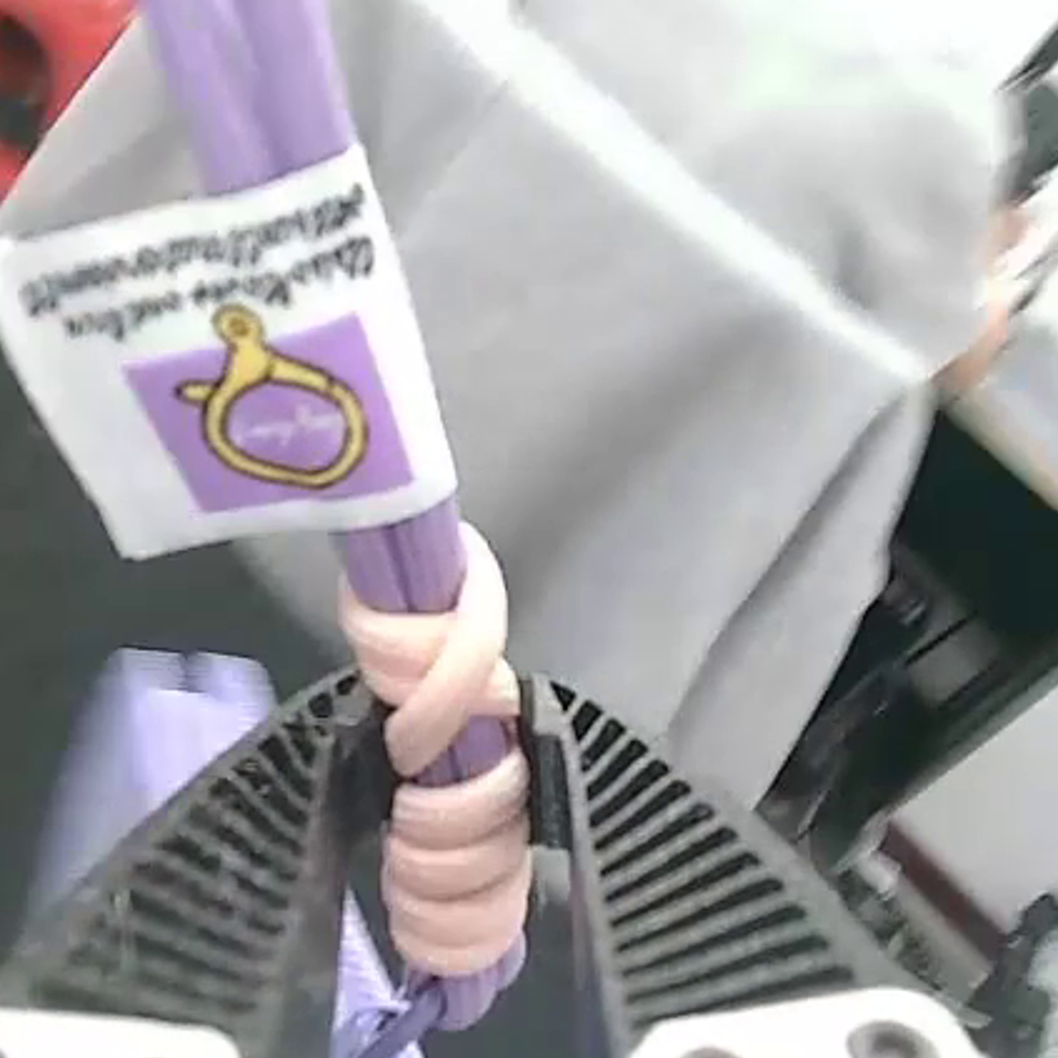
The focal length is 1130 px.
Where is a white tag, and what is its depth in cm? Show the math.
Pixel: (216, 353)
Edges: (43, 417), (417, 324)
Size in the image = √((417 − 43)² + (417 − 324)²) = 385 px
Physical size ≈ 3.3 cm
Depth = focal length × physical size ÷ size in the image = 1130 × 3.3 ÷ 385 = 9.7 cm
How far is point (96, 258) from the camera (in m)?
0.091
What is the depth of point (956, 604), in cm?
172.3
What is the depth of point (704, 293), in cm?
49.8
